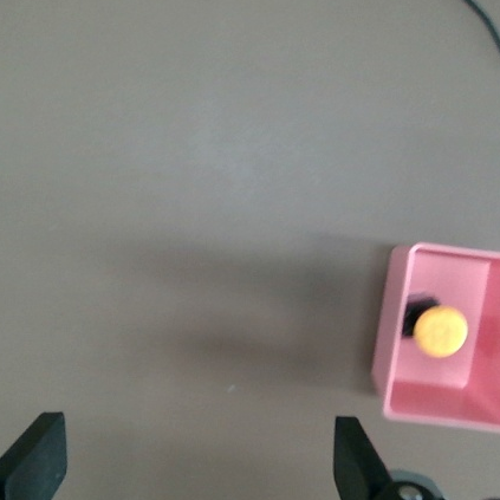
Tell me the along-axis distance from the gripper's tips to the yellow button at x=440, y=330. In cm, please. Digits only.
18.5
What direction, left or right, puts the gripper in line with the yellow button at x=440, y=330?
right
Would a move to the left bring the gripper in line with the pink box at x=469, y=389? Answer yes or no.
No.
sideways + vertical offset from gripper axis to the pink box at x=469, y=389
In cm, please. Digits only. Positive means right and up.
[23.7, -9.4]
